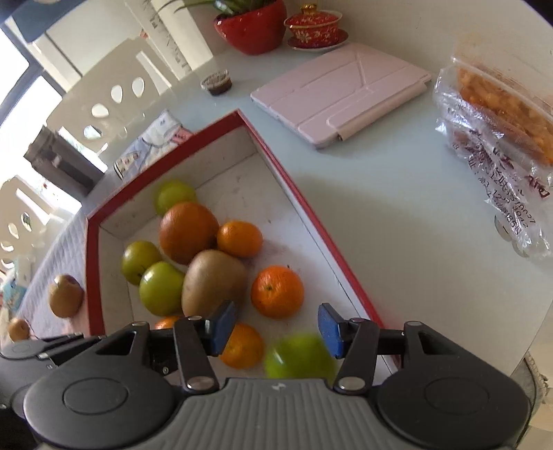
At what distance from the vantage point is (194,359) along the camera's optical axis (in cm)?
6.7

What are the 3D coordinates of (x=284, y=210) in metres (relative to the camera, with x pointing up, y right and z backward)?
(0.033, 0.007, -0.246)

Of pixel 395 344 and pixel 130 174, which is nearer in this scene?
pixel 395 344

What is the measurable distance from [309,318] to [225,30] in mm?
543

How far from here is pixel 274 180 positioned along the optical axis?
0.867 ft

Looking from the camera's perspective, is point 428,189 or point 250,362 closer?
point 250,362

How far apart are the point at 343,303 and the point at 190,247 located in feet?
0.445

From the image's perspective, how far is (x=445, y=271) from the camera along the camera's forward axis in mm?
199

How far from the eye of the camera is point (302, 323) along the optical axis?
0.654 feet

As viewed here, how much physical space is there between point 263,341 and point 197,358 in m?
0.129

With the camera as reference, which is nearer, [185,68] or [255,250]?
[255,250]

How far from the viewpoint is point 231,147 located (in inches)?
10.56

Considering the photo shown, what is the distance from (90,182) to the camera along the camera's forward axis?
1.211 ft

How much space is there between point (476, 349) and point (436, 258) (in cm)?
9.5

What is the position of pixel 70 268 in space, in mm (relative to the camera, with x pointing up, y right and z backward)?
(-38, -343, -326)

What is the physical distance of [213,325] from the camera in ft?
0.322

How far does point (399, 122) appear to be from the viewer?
277mm

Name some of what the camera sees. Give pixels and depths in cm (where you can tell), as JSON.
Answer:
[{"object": "red-rimmed white box", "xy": [276, 162], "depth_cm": 18.8}, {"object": "snack bag", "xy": [500, 114]}, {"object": "blurred green apple", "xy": [298, 356]}, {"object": "red lidded cup", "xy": [314, 25], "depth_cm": 32.0}, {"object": "brown kiwi", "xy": [212, 280], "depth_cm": 18.7}, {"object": "pink tablet case", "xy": [340, 92], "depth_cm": 30.7}]
